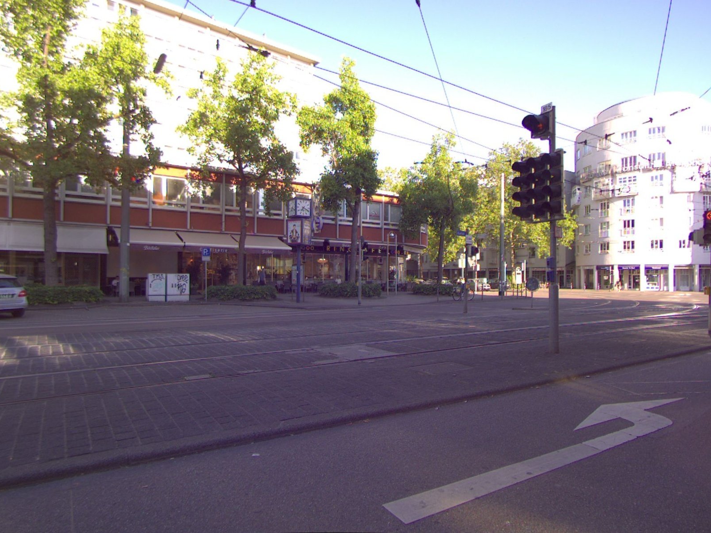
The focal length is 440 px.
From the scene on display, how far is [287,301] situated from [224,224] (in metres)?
9.90

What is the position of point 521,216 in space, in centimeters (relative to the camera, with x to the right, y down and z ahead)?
(308, -89, 828)

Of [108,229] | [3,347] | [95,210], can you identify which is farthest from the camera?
[108,229]

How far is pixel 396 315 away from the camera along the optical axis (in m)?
14.4

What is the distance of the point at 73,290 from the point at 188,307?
17.0ft

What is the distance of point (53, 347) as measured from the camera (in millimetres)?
7460

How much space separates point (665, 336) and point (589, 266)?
238ft

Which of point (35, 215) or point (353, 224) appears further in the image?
point (353, 224)

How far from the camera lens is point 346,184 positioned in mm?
28696

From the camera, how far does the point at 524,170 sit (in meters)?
8.05

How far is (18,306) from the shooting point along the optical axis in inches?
602

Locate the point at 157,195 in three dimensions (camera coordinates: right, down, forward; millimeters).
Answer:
(-14489, -5022, 31476)

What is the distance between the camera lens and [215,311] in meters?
18.1

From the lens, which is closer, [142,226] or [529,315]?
[529,315]

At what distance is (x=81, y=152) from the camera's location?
1794cm

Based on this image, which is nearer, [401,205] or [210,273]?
[210,273]

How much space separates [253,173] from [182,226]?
19.5ft

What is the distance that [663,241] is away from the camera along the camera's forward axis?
59275mm

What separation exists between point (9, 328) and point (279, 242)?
18.5 m

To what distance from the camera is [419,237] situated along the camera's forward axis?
3978cm

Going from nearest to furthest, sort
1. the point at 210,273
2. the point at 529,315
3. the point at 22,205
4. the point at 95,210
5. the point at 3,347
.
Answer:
the point at 3,347 → the point at 529,315 → the point at 22,205 → the point at 95,210 → the point at 210,273

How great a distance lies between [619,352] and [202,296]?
2035 cm

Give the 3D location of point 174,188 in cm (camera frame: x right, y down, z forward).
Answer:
(-1134, -469, 2690)
